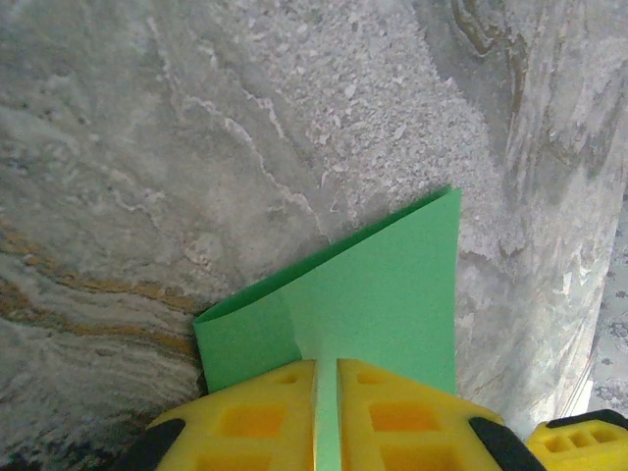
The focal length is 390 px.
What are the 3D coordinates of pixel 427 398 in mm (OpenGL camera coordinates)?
(20, -29, -69)

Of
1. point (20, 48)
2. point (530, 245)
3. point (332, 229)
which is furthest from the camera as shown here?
point (530, 245)

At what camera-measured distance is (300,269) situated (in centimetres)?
8.8

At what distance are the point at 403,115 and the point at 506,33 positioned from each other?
2.87 inches

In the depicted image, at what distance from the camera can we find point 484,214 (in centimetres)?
15.9

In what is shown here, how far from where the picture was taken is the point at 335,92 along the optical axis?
0.085 metres

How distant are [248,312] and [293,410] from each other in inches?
0.83

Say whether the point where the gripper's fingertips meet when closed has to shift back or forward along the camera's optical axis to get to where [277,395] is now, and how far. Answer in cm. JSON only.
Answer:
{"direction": "back", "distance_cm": 2.1}

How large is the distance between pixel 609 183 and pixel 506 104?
0.969ft

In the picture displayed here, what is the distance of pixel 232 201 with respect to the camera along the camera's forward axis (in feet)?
0.233

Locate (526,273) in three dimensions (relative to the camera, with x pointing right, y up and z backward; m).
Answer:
(0.119, -0.021, -0.220)

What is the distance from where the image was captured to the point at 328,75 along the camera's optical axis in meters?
0.082

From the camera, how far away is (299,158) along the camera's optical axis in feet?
0.265

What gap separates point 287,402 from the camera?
0.069 m

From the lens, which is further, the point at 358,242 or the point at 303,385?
the point at 358,242

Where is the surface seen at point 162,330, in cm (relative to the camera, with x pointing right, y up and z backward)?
(-2.7, -1.6, -6.6)

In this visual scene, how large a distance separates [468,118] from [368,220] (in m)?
0.061

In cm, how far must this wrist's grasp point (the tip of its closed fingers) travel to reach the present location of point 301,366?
1.2

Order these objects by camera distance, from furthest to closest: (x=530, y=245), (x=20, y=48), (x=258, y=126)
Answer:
(x=530, y=245), (x=258, y=126), (x=20, y=48)

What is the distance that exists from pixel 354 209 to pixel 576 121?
0.705 ft

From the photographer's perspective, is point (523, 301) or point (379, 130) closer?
point (379, 130)

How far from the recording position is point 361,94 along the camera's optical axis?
0.091 metres

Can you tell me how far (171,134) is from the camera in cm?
6.1

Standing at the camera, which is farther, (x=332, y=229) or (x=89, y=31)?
(x=332, y=229)

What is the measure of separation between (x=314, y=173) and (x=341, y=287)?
31 millimetres

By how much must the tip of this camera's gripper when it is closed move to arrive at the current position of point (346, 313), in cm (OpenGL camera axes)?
(0.6, 1.5, -0.8)

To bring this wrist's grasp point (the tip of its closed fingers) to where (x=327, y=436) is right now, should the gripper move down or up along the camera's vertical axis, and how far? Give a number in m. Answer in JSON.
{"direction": "down", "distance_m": 0.020}
